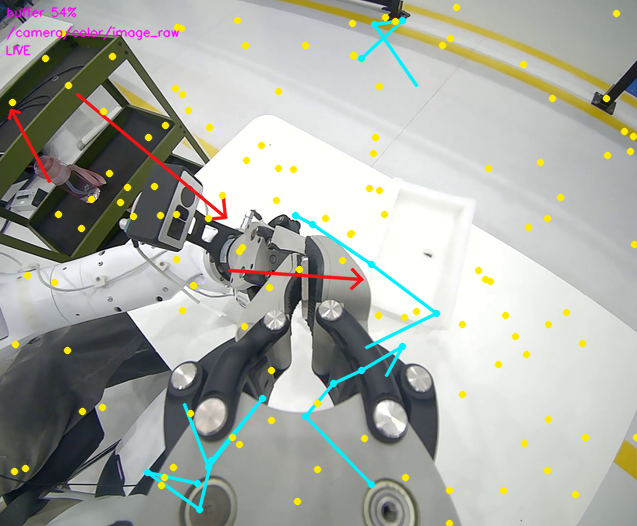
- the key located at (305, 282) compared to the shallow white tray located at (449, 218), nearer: The key
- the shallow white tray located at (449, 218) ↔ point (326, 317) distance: 470 mm
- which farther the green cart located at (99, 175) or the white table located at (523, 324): The green cart
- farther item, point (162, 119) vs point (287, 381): Point (162, 119)
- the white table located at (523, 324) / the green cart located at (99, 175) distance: 1346 mm
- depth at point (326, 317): 86 mm
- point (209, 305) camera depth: 489 mm
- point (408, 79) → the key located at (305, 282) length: 1896 mm
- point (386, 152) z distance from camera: 1304 mm
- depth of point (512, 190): 1128 mm
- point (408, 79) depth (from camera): 1468 mm
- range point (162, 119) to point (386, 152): 1089 mm
